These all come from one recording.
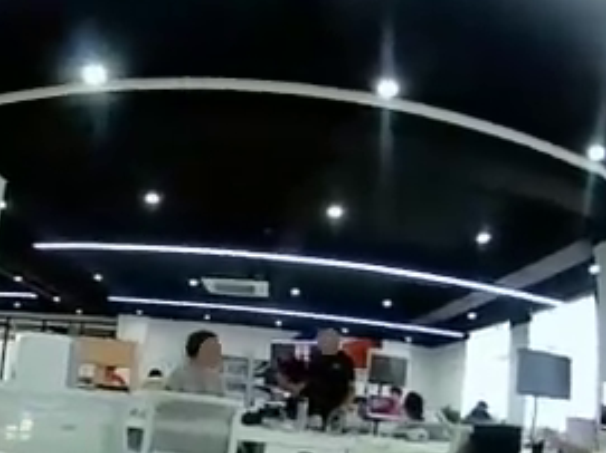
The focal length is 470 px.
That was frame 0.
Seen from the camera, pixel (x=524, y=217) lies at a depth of 4.40 m.
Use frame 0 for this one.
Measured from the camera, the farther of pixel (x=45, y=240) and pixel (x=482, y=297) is pixel (x=482, y=297).
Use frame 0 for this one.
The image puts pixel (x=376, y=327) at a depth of 5.80 m.
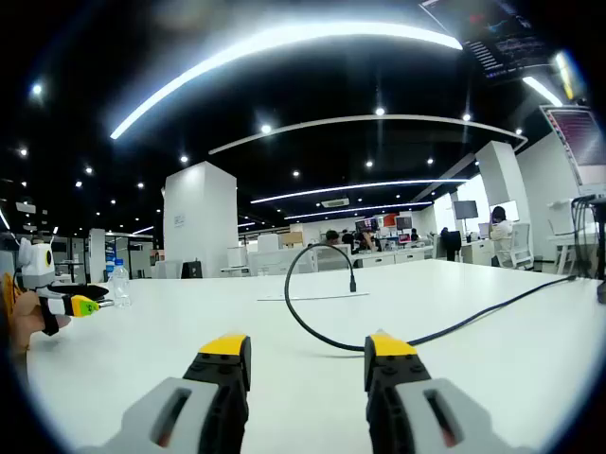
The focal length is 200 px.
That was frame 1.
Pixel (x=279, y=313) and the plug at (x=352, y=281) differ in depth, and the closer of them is pixel (x=279, y=313).
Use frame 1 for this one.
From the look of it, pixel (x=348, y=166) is 4.32 m from the camera.
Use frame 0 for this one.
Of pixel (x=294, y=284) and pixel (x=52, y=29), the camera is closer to pixel (x=52, y=29).
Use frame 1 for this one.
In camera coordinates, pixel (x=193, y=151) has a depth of 2.91 m.
